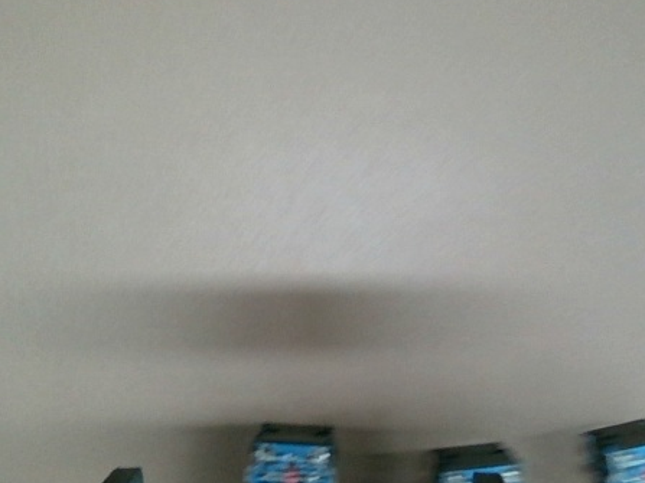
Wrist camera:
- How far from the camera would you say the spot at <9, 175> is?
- ~25.6 centimetres
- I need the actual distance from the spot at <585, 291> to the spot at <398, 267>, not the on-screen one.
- ~8.8 centimetres
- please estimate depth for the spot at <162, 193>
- ~25.5 centimetres
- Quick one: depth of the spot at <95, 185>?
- ~25.6 centimetres
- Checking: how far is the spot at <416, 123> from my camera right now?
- ~25.5 centimetres
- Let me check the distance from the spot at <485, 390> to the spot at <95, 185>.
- ~20.0 centimetres
